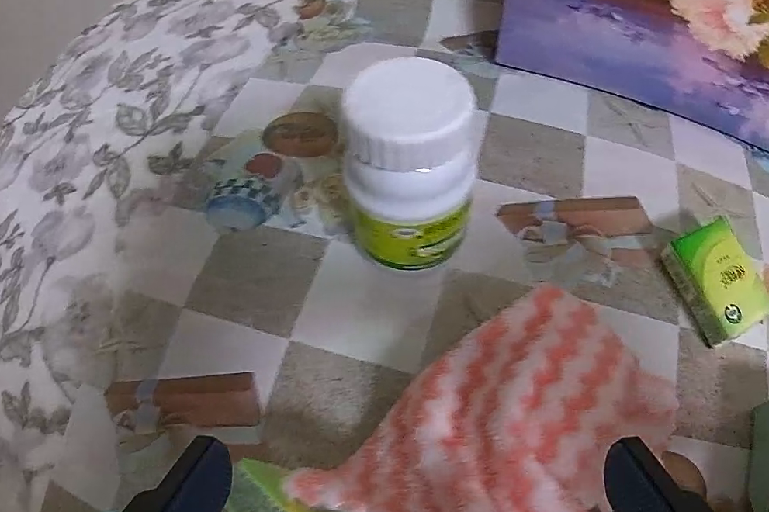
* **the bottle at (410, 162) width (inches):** 2.1
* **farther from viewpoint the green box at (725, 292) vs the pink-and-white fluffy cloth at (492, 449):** green box
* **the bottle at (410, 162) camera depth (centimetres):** 16.8
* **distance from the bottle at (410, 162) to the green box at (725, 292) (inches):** 7.1
